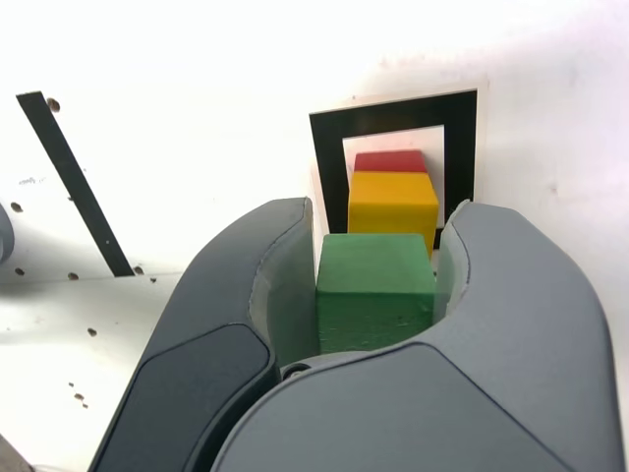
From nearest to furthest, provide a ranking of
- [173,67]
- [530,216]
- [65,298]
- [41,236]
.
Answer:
[173,67] → [530,216] → [41,236] → [65,298]

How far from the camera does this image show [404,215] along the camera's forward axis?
186 millimetres

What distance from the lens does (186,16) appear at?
21.4cm

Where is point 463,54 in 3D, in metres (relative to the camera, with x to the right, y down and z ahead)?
(0.083, -0.099, 0.207)

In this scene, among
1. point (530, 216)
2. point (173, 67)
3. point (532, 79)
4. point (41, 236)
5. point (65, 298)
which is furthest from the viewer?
point (65, 298)

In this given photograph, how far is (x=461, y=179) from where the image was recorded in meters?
0.24

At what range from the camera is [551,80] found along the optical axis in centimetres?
20.8

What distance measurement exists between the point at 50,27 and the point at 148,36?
0.200 ft

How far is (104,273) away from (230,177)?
0.15 metres

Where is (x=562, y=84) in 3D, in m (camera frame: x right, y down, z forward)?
(0.138, -0.084, 0.208)

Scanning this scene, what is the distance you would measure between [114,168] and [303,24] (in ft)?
0.54

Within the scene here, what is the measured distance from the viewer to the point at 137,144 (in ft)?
0.85

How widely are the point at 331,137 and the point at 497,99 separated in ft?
0.32

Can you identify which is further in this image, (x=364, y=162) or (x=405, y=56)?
(x=364, y=162)

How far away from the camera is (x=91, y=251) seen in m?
0.31

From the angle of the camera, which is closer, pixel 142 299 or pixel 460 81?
pixel 460 81

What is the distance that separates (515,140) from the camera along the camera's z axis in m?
0.23

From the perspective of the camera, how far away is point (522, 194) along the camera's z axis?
243 millimetres

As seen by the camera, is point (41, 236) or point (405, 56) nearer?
point (405, 56)

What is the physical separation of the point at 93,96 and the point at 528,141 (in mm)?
271

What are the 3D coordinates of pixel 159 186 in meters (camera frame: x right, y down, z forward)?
(-0.108, -0.036, 0.273)

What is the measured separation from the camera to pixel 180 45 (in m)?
0.22

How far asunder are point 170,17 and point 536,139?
223 millimetres
